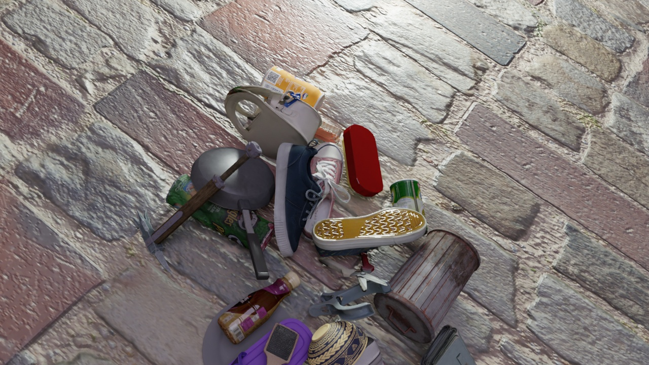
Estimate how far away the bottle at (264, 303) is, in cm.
86.5
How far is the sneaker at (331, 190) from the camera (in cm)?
99.9
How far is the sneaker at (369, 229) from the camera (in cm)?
93.8
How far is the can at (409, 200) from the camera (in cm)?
102.1
